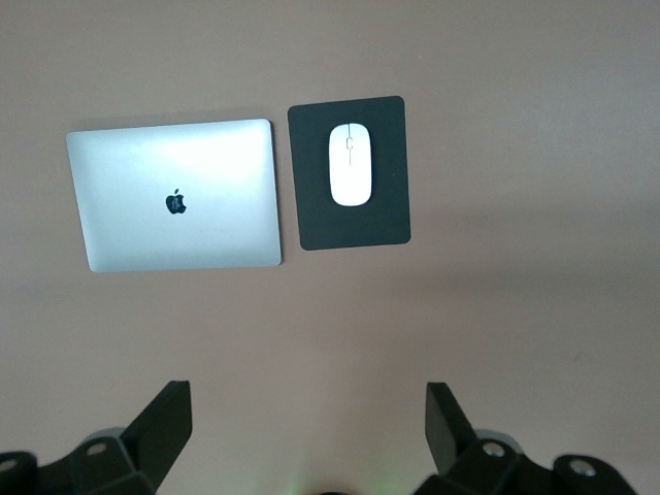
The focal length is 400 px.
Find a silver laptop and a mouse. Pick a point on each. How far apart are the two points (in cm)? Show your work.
Silver laptop: pixel (172, 196), depth ≈ 58.8 cm
Mouse: pixel (349, 152), depth ≈ 56.6 cm
Offset across the image ≈ 26.6 cm
Depth offset = 58.8 − 56.6 = 2.2 cm
Total distance = √(offset across the image² + depth offset²) = √(26.6² + 2.2²) = 26.7 cm
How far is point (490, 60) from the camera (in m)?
0.537
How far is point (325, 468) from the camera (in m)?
0.679
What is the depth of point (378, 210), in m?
0.585
